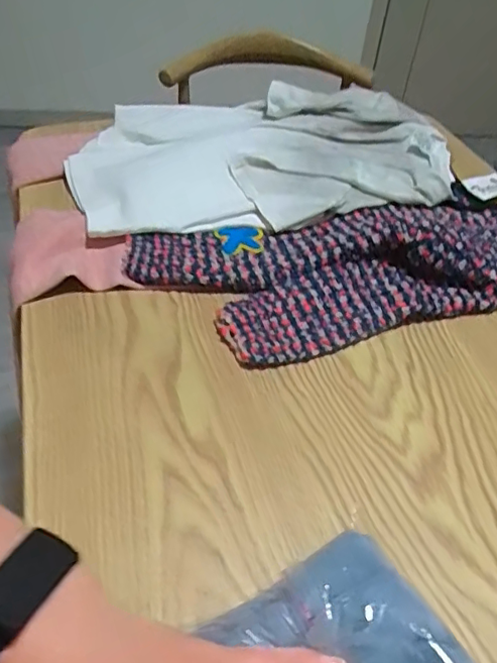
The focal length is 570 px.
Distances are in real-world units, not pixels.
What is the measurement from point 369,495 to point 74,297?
0.30 m

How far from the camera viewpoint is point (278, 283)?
519 mm

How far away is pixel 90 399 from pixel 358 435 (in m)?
0.20

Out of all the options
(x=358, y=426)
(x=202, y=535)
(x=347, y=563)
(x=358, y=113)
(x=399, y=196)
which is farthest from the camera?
(x=358, y=113)

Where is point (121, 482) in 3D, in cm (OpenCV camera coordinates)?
(-8.5, 10.2, 38.2)

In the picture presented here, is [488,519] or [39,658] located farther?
[488,519]

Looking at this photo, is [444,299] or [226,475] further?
[444,299]

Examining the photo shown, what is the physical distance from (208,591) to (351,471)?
0.416 ft

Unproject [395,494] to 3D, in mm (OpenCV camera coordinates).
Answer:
(100, 111, 384)

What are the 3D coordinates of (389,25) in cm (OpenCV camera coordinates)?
(61.7, -133.5, 249.0)

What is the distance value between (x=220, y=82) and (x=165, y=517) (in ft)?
3.48

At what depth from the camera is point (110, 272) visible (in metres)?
0.53

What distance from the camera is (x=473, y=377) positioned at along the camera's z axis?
18.52 inches

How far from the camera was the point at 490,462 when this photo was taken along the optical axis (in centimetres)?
40.5

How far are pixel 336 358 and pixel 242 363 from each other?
3.13 inches

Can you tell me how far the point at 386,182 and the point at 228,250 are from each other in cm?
20.7

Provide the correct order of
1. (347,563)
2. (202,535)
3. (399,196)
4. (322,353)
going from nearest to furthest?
(347,563)
(202,535)
(322,353)
(399,196)

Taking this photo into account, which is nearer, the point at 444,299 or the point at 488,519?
the point at 488,519

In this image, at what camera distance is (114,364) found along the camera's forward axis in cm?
45.2

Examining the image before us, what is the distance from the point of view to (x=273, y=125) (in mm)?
724

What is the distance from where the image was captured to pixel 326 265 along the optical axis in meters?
0.53

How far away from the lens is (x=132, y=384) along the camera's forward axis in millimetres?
441

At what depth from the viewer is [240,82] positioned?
122.9 centimetres
